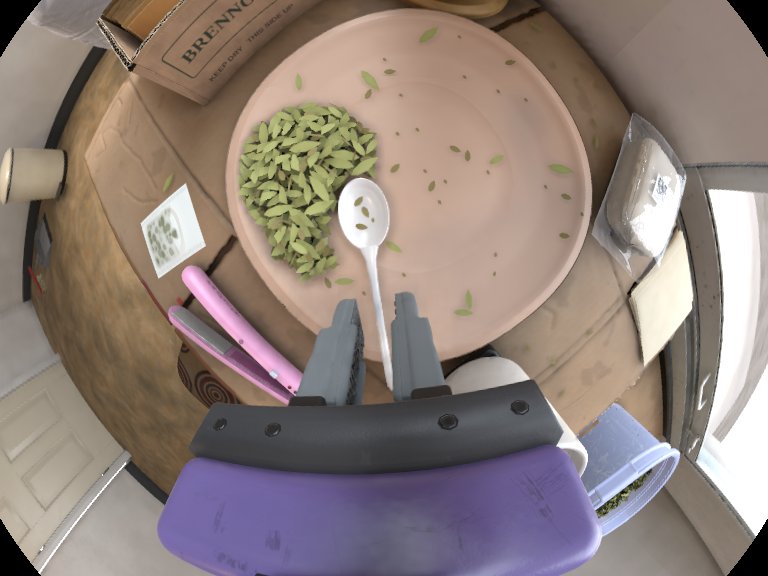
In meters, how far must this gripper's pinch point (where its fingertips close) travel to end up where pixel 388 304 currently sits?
0.033

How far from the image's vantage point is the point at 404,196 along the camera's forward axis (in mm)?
171

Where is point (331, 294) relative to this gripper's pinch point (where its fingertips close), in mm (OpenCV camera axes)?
(-33, -12, 28)

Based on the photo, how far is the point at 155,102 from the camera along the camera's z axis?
151mm

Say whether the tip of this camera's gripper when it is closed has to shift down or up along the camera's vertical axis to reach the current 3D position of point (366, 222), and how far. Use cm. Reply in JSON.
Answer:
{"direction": "up", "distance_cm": 6.0}

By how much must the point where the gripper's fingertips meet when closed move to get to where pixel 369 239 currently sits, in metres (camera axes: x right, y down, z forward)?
(-0.007, -0.048, 0.021)

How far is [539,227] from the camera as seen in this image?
16.6 cm

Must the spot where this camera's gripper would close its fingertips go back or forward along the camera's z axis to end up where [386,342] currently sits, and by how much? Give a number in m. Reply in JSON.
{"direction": "forward", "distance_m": 0.022}

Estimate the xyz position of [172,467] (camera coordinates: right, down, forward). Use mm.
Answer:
(-1154, 980, 914)

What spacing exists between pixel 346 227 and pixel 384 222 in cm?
2.5

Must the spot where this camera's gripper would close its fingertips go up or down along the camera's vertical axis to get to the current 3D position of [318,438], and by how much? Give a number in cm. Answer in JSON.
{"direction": "down", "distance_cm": 1.9}

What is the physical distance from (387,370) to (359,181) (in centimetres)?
12.6

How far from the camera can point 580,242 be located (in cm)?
15.6

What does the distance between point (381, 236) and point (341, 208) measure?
0.032 m

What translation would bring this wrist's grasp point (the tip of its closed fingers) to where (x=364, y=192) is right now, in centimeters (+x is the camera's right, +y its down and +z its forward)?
(-1.0, -7.8, 1.5)

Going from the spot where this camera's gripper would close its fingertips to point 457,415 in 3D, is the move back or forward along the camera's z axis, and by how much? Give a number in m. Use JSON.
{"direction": "back", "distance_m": 0.096}

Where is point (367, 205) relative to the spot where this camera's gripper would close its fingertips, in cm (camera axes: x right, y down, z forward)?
(-0.8, -7.1, 1.8)

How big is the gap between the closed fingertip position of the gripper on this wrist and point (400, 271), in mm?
43

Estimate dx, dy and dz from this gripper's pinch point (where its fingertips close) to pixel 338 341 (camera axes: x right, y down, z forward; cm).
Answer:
(-1.6, 0.6, -4.3)

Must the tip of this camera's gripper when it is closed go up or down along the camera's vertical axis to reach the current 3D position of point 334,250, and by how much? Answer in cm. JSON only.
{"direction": "up", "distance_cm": 4.1}
